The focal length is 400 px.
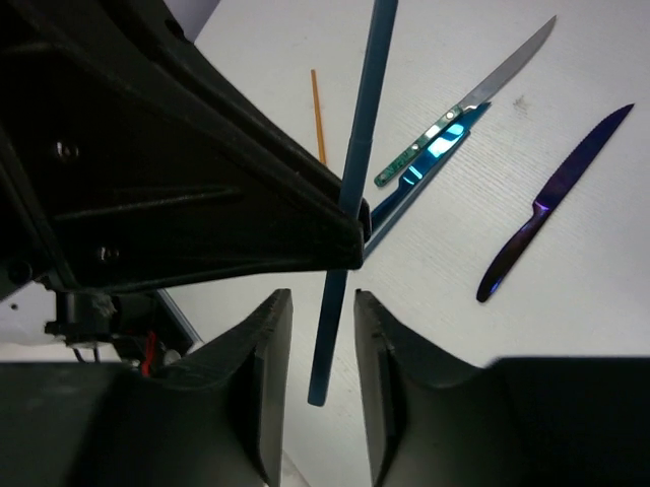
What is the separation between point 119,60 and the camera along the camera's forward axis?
3.24 inches

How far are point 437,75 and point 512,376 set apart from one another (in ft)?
1.481

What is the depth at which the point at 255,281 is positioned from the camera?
0.492 meters

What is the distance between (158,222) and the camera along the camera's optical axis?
0.337ft

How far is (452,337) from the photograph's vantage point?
378 mm

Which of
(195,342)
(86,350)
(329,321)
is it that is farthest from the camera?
(86,350)

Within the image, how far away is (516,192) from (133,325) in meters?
0.477

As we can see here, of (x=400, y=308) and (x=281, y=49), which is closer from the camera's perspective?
(x=400, y=308)

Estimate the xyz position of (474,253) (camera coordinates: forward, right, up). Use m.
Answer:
(0.382, 0.147, -0.011)

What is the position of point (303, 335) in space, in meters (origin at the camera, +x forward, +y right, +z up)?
(0.450, -0.020, -0.105)

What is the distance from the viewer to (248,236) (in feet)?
0.346

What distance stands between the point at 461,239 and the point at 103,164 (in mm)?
349

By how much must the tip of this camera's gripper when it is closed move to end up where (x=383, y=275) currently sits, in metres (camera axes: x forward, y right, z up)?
(0.270, 0.065, -0.014)

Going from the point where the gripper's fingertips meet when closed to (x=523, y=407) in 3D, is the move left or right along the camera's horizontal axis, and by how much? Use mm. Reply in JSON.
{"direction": "right", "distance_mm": 16}

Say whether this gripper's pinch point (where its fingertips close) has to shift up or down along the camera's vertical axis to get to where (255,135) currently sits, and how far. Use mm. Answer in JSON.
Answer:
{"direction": "up", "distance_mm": 47}

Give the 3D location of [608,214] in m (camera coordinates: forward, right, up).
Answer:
(0.337, 0.245, 0.023)

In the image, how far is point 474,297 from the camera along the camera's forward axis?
375 mm

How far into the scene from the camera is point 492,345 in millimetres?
362

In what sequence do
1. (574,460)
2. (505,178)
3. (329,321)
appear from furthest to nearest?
(505,178), (329,321), (574,460)

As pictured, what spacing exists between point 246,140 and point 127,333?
0.496 m

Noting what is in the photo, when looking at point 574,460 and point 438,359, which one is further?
point 438,359

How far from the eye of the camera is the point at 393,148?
43.7 centimetres

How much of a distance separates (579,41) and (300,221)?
40.7 centimetres

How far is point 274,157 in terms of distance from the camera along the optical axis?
0.326 feet

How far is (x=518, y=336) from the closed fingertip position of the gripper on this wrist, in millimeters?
276

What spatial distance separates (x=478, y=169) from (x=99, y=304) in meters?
0.445

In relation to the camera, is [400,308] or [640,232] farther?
[400,308]
